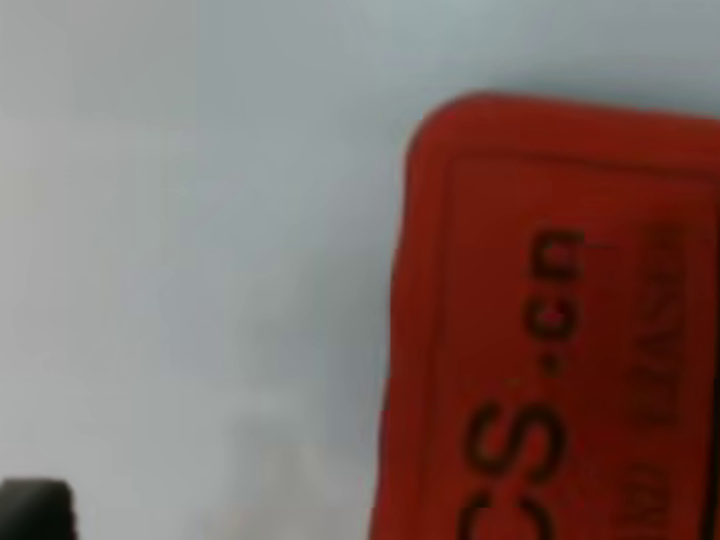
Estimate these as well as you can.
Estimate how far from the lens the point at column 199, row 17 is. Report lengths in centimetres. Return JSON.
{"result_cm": 19.1}

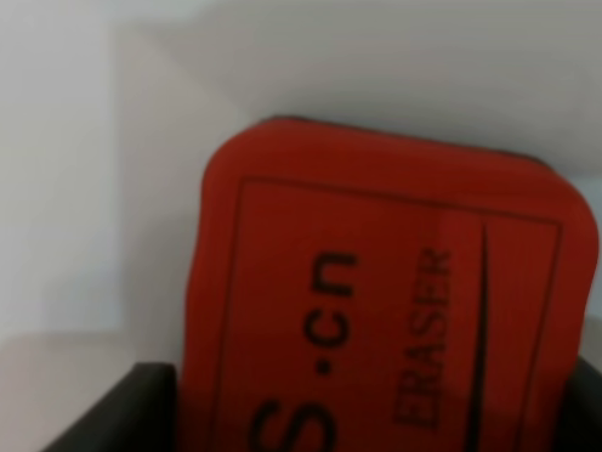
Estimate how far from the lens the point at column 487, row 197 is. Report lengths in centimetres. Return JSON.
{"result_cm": 9.9}

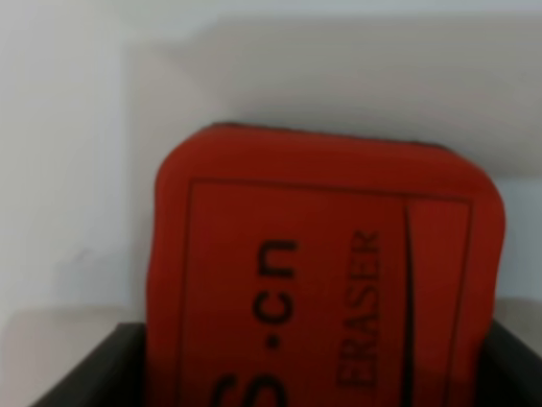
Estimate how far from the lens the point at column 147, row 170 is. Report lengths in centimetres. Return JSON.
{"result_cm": 12.4}

